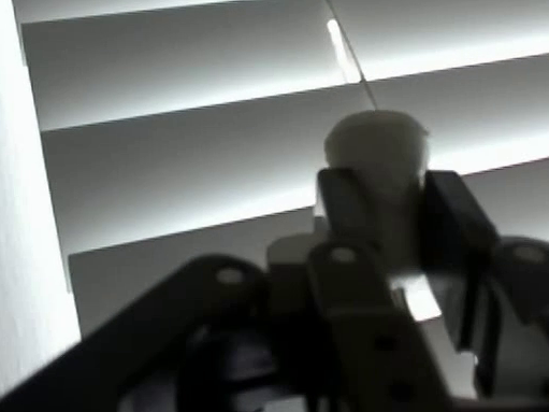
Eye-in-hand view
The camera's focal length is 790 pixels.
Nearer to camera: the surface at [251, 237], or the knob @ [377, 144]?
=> It looks like the knob @ [377, 144] is nearer.
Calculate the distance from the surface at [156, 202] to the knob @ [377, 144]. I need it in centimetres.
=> Somewhere around 9.3 centimetres.
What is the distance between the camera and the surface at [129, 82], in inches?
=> The surface at [129, 82] sits about 10.2 inches away.
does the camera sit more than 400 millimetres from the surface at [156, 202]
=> no
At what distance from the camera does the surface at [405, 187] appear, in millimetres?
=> 167 millimetres from the camera.
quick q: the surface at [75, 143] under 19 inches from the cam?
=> yes
